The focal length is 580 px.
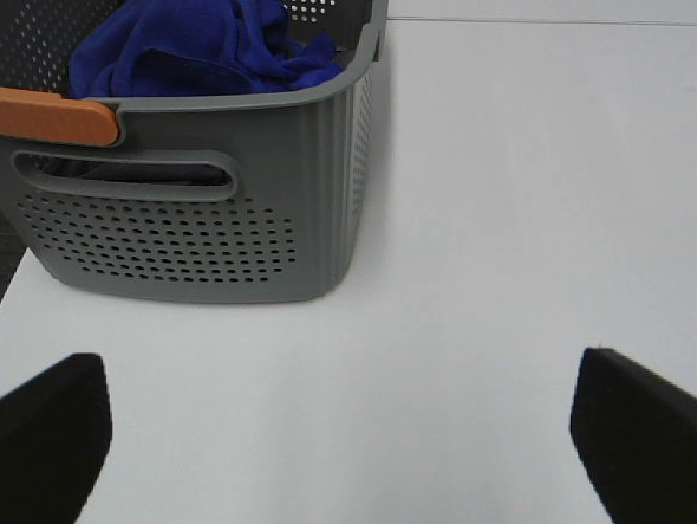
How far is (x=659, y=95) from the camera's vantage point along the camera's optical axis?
1.934 feet

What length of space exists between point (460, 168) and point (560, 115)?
13.1 cm

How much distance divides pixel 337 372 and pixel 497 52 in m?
0.423

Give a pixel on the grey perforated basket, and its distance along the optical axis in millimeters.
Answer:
(203,234), 358 millimeters

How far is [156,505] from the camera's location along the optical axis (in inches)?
13.55

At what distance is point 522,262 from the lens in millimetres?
456

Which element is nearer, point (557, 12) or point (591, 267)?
point (591, 267)

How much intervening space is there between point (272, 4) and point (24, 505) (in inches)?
19.02

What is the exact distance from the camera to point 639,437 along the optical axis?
0.331ft

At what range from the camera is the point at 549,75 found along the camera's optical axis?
0.610 meters

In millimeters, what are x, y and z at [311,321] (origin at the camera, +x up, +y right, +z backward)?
(-42, -27, -421)

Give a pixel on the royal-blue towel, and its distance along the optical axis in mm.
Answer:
(196, 38), 477 mm

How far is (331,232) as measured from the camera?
37.5 cm

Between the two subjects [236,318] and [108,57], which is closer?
[236,318]

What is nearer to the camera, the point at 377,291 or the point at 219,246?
the point at 219,246

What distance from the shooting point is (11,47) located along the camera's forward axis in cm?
40.5

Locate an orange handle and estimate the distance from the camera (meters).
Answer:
(37,114), 0.272 meters

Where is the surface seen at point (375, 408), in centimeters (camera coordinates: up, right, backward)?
(-9.4, 1.7, -38.1)

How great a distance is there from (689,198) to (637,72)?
0.183m

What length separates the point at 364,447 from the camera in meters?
0.365
